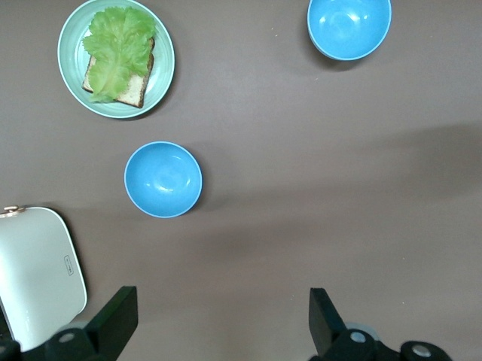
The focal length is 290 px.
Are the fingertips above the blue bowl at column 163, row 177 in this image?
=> no
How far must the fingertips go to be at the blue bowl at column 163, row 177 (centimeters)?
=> 41.2 cm
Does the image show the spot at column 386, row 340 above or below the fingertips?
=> below
